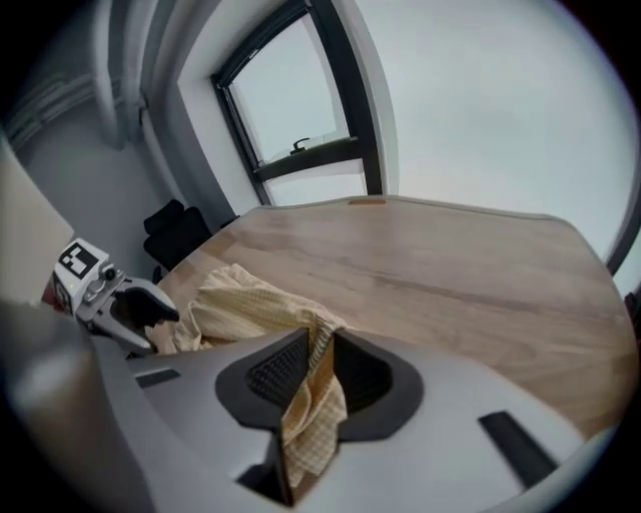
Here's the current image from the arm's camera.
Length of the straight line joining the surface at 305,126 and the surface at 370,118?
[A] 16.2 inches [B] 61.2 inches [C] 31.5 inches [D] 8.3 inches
A
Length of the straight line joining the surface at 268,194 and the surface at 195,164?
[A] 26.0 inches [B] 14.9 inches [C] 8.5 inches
A
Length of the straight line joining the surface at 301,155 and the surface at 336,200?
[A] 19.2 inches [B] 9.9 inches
A
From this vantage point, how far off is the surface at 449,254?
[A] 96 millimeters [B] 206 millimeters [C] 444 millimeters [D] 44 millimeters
B
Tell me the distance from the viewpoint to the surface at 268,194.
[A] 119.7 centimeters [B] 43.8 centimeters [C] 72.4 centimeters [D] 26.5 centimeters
A
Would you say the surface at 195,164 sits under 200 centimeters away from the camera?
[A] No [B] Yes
B
